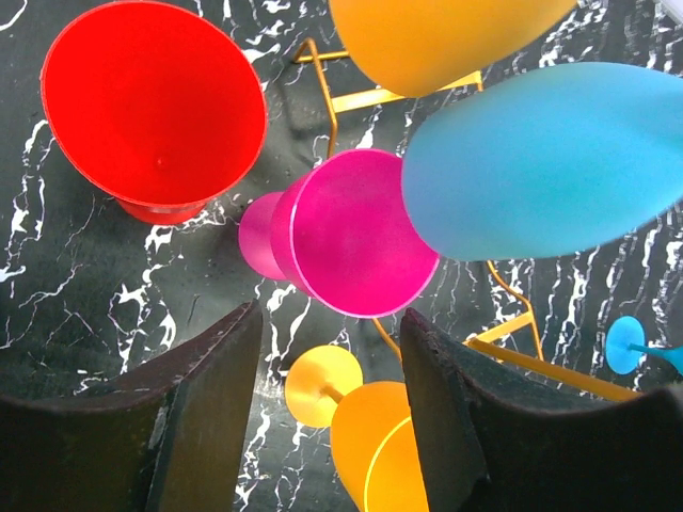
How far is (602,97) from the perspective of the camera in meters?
0.132

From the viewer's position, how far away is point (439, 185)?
0.179m

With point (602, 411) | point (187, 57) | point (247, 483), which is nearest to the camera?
point (602, 411)

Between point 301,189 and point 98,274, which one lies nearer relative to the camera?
point 301,189

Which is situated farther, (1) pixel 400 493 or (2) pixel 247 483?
(2) pixel 247 483

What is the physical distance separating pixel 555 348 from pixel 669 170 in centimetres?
41.5

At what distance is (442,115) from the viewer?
18.8cm

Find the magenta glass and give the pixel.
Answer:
[353,229]

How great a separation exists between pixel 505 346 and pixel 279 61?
1.201 ft

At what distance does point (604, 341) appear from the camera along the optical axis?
20.37 inches

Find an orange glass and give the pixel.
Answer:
[396,448]

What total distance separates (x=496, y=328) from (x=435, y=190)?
25.3 centimetres

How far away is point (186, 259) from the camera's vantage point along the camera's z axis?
0.328 meters

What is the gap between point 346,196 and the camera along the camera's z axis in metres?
0.264

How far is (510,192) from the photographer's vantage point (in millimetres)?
152

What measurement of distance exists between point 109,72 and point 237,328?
0.487 ft

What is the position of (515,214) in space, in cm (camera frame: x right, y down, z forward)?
(6.8, -1.6, 15.5)

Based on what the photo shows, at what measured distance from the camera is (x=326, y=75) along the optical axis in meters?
0.367

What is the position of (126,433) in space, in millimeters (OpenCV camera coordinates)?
(-27, 23, 54)

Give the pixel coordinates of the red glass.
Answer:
[155,101]
